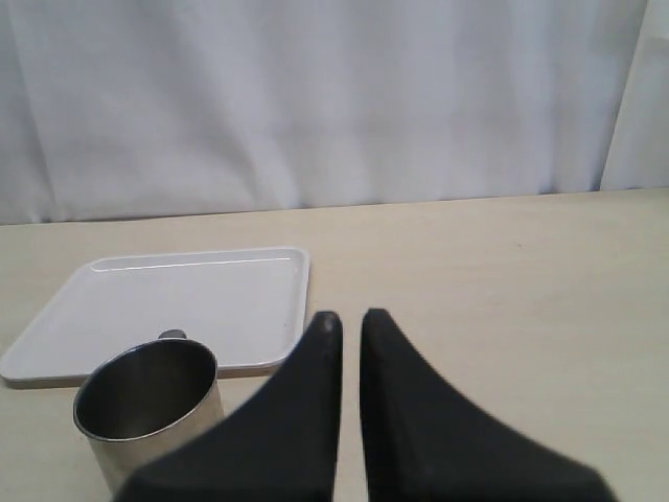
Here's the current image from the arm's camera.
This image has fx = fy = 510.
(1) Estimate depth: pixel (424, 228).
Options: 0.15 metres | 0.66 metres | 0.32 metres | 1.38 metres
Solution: 0.66 metres
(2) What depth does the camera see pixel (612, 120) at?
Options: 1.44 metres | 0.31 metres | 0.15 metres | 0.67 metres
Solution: 0.67 metres
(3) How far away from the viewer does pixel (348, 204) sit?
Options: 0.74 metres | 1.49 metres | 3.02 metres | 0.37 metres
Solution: 0.74 metres
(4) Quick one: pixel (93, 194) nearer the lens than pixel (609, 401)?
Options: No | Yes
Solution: No
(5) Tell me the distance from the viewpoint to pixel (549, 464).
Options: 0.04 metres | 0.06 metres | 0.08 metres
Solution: 0.06 metres
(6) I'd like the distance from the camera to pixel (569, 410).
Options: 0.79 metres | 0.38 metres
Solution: 0.38 metres
